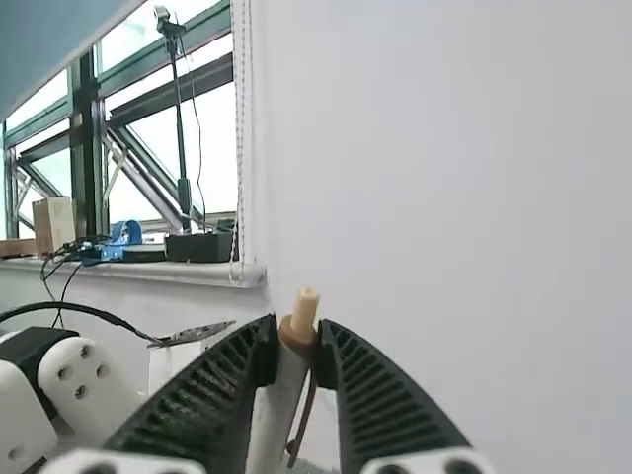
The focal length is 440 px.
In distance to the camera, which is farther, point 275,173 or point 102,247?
point 102,247

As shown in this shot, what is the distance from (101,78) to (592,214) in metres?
1.261

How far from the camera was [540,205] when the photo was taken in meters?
0.435

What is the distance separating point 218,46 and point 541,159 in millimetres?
713

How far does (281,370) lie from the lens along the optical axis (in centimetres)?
12.5

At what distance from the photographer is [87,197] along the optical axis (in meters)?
1.268

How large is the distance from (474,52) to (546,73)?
3.14 inches

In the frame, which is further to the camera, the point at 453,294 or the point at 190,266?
the point at 190,266

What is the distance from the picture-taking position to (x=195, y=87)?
0.969 m

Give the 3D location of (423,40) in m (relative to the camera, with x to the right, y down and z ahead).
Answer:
(0.112, -0.224, 0.510)

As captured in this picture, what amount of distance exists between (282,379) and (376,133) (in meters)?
0.466

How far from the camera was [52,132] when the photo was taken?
1.454 meters

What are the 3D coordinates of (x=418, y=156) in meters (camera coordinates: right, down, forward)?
(0.108, -0.094, 0.519)

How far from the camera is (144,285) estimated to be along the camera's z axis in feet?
3.031

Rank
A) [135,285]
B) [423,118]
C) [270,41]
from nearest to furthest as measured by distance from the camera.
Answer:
[423,118]
[270,41]
[135,285]

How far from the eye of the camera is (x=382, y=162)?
21.62 inches

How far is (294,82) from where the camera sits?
2.091 ft

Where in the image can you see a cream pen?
[300, 308]
